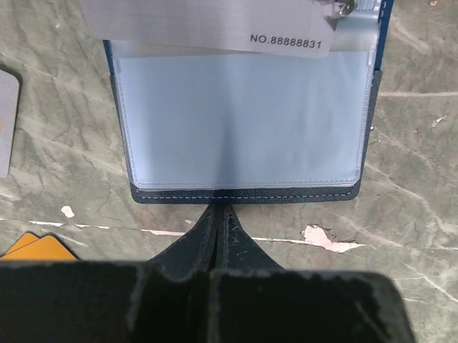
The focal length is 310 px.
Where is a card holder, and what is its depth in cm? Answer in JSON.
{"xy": [245, 124], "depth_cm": 12.3}
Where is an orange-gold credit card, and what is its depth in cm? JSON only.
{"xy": [45, 249], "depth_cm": 16.6}
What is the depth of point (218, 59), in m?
0.112
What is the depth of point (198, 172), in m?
0.132
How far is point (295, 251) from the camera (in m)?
0.165
